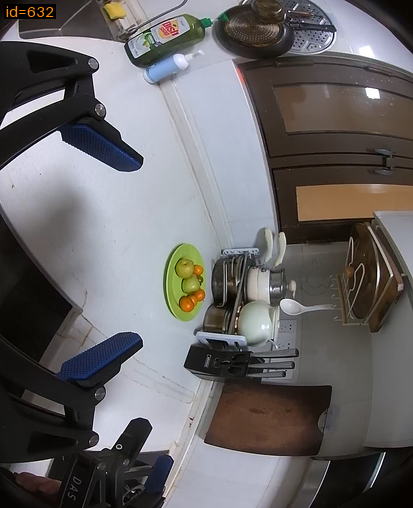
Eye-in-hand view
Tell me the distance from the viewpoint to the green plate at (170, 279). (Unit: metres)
0.480 m
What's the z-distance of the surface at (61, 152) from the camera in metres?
0.225 m
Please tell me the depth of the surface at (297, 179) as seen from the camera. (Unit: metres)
0.616 m
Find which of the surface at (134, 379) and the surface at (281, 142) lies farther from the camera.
the surface at (281, 142)
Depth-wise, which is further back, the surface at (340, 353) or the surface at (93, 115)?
the surface at (340, 353)
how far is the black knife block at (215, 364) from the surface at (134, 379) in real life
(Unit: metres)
0.258 m
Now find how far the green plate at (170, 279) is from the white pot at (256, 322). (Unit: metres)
0.293 m
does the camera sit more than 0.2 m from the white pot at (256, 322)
yes
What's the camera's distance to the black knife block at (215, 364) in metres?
0.509 m
